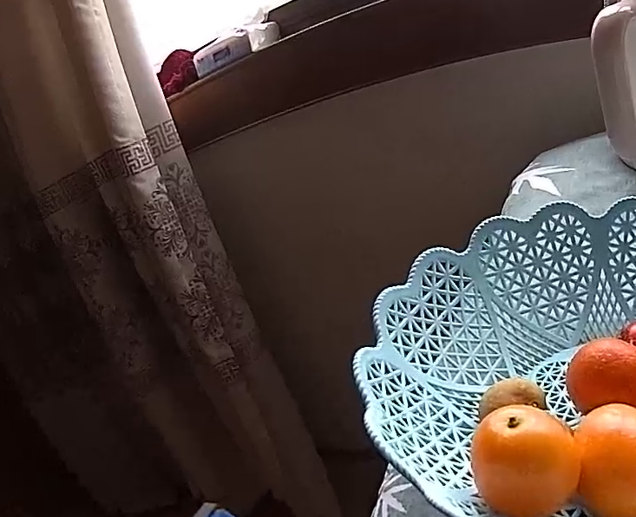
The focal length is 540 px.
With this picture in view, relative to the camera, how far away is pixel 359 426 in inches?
43.58

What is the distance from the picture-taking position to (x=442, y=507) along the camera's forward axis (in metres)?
0.13

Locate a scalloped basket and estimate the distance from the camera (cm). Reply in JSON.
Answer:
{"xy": [635, 278], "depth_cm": 24.7}

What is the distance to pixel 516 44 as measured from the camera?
0.62 meters

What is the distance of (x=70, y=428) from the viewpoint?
1.31m

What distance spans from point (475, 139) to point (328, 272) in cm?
35.7

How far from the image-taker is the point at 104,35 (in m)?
0.77

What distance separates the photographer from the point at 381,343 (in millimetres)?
220

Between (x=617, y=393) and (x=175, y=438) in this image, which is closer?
(x=617, y=393)

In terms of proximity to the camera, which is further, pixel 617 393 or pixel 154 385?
pixel 154 385

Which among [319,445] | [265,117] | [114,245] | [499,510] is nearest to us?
[499,510]

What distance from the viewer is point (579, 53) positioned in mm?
580

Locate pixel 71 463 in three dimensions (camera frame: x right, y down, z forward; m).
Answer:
(-0.748, 0.539, 1.359)

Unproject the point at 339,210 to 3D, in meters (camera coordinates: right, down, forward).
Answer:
(0.033, -0.078, 0.865)

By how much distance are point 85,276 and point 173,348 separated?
236 mm

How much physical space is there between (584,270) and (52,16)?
0.95 meters

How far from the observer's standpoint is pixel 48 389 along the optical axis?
1267mm

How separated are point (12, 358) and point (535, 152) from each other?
1.29 m
